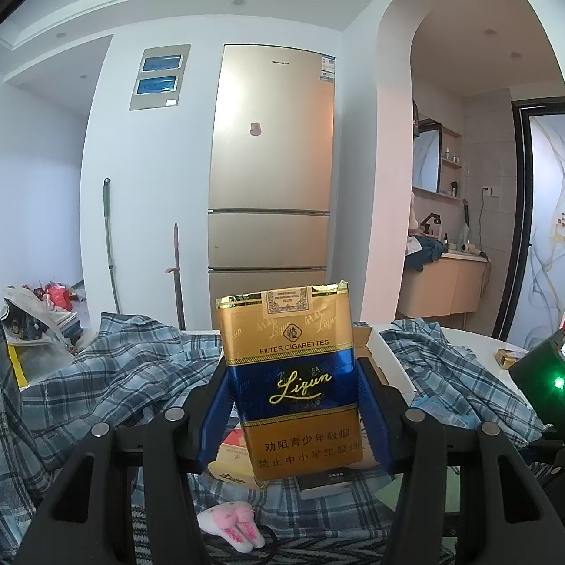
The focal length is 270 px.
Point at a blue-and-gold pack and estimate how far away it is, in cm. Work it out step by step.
Location: (287, 342)
Edges: (232, 390), (355, 372)
Span in the image = √((355 − 232)² + (390 − 372)²) = 124 px
True span ≈ 5.2 cm
Distance from the camera = focal length × true span ÷ span in the image = 270 × 5.2 ÷ 124 = 11.3 cm
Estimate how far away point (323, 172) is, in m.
1.084
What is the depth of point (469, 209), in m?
1.850
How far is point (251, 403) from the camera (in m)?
0.102
